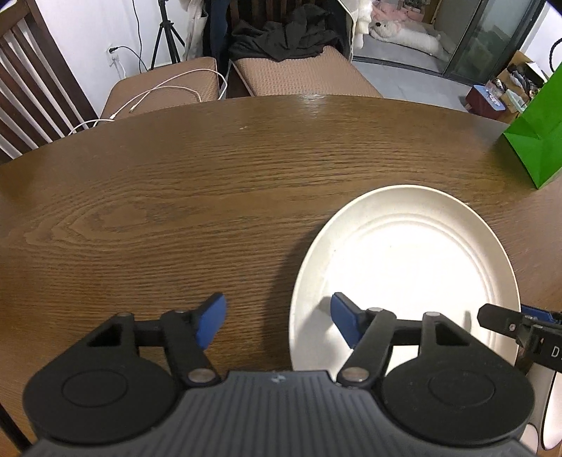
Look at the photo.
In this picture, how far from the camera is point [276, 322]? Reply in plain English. The distance between the lens and point [276, 322] is 0.17m.
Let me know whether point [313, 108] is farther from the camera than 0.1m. yes
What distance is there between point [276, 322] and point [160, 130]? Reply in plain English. The actual distance between point [276, 322] and point [160, 130] is close to 0.20m.
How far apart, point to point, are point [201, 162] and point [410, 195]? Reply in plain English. Point [201, 162] and point [410, 195] sit about 0.17m from each other.
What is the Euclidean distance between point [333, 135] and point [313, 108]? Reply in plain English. distance from point [333, 135] to point [313, 108] is roughly 0.04m
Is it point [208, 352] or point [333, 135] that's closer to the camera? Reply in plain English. In the comparison between point [208, 352] and point [333, 135], the closer to the camera is point [208, 352].
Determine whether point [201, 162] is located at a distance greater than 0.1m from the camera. yes
